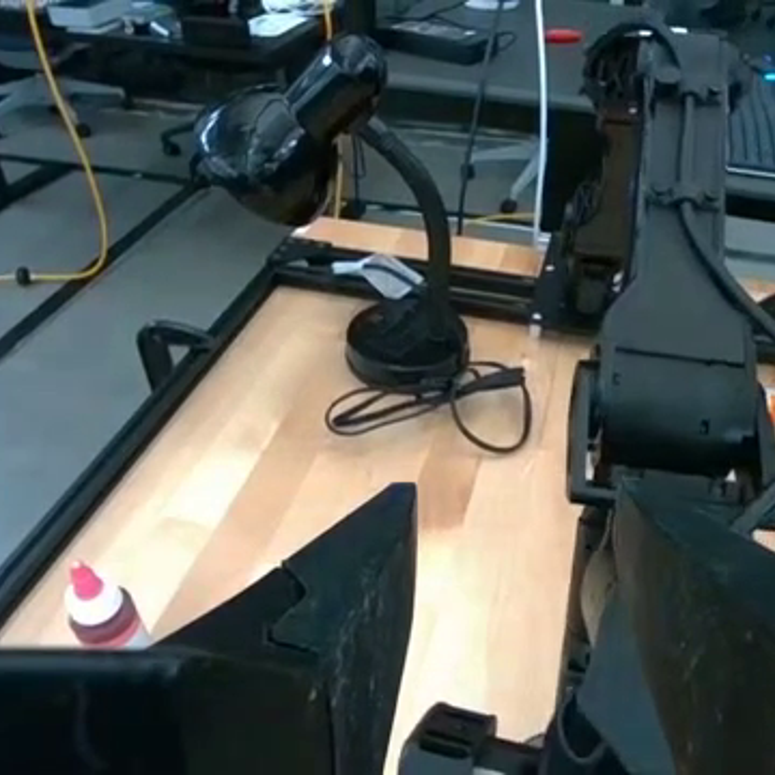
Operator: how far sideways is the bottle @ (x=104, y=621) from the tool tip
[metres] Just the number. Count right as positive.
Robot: -0.214
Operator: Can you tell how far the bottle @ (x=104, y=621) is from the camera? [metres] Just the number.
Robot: 0.398
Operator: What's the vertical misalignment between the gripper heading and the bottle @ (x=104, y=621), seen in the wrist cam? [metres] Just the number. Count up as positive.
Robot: -0.203
